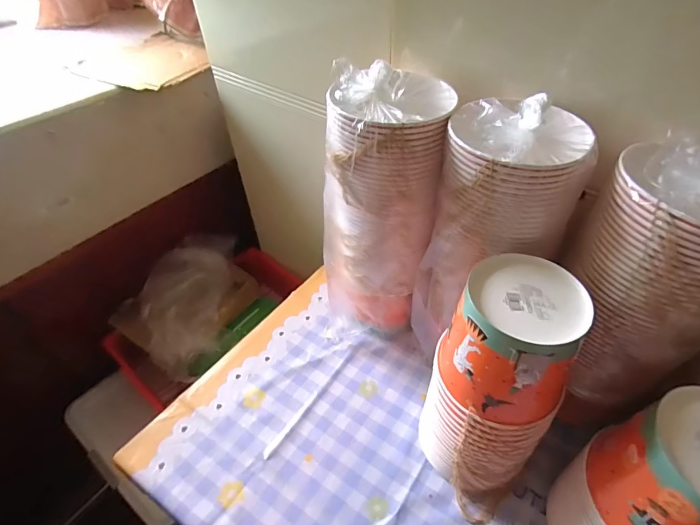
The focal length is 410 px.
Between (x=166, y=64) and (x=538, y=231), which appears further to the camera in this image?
(x=166, y=64)

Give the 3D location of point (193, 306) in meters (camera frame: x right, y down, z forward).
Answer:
(-0.375, 0.108, 1.048)

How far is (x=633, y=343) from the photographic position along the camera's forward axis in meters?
0.44

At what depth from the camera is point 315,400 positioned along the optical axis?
2.318 feet

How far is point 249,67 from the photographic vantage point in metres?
1.77

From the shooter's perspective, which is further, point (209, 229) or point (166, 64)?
point (209, 229)

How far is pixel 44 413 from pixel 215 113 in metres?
0.87

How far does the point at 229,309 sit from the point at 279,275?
0.27 m

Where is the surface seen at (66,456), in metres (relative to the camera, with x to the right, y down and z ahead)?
(-0.746, 0.517, 1.181)

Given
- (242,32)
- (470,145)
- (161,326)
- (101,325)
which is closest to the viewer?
(470,145)

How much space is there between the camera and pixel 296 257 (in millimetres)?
1363

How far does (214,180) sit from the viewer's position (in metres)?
1.23

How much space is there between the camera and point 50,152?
0.89 metres

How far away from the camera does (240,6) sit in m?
1.66

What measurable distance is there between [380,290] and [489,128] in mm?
334

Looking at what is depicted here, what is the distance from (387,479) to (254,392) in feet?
0.87

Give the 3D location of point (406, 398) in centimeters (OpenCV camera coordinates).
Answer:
(9.9, 23.4, 70.0)

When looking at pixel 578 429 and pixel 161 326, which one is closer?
pixel 578 429

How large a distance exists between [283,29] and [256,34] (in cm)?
12.8

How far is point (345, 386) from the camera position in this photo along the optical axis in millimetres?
724

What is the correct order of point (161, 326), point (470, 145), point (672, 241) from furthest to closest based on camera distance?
point (161, 326)
point (470, 145)
point (672, 241)

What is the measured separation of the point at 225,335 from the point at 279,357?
1.216 ft

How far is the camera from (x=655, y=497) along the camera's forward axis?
0.36 metres
